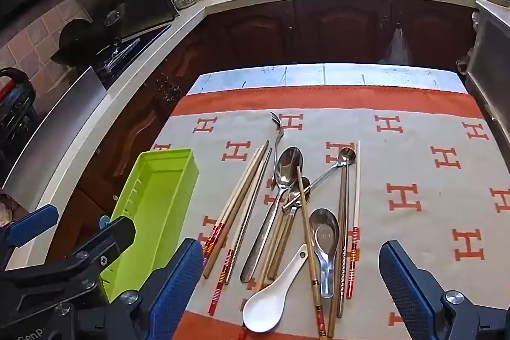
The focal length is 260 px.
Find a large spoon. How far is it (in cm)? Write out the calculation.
Location: (290, 160)
Opposite edges: (240, 275), (297, 147)
Size in pixels = √((297 - 240)² + (275 - 147)²) = 140 px
Real size ≈ 19.9 cm
Depth = focal length · real size / size in pixels = 260 · 19.9 / 140 = 37.0 cm
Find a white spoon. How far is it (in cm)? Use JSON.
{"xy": [262, 312], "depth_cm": 26.4}
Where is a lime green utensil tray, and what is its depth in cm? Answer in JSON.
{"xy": [155, 194], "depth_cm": 41.0}
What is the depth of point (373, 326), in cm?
24.9
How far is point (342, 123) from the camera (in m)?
0.45
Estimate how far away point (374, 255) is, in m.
0.30
